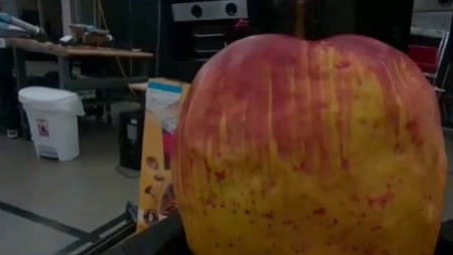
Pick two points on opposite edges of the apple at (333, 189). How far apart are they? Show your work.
Physical size ~ 6.3 cm
Edge pixels: (175, 189), (444, 189)
Apparent size = 444 - 175 = 269 px
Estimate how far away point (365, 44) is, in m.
0.075
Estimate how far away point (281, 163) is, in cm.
6.6
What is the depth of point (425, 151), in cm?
7.0
